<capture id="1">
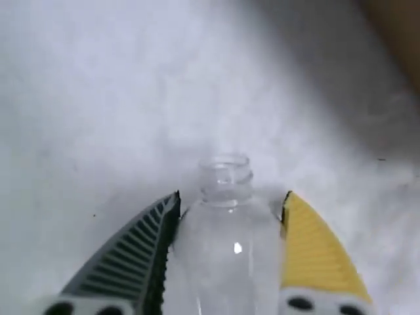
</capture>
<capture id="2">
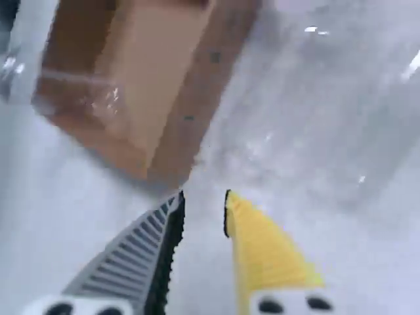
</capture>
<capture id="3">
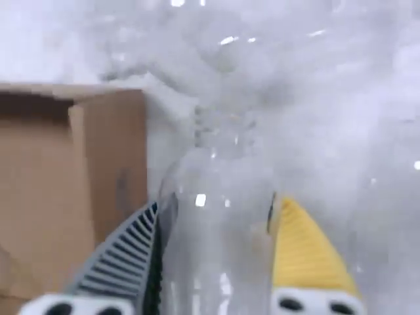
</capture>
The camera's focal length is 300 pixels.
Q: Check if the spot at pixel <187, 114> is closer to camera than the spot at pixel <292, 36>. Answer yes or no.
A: no
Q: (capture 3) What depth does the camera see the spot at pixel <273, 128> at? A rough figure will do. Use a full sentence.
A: From the lens, the spot at pixel <273, 128> is about 14 cm away.
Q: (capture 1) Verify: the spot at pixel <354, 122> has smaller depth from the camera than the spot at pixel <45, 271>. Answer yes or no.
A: yes
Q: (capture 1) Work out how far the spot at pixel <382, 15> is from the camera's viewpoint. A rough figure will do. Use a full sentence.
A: The estimated depth of the spot at pixel <382, 15> from the camera is 10 cm.
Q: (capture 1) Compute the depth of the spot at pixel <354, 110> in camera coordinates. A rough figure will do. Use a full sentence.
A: The camera is separated from the spot at pixel <354, 110> by 12 cm.
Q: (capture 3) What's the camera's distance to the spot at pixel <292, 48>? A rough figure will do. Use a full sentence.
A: The spot at pixel <292, 48> lies at roughly 13 cm from the camera.
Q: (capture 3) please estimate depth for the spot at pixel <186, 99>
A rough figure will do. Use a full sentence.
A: The depth at the spot at pixel <186, 99> is 15 cm.
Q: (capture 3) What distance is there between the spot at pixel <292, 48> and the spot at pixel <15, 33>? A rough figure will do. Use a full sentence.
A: The distance from the spot at pixel <292, 48> to the spot at pixel <15, 33> is 15 cm.
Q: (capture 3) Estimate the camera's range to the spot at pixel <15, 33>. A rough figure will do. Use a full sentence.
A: The distance from the camera to the spot at pixel <15, 33> is 16 cm.
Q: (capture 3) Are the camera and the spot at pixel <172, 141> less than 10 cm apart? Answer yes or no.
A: no
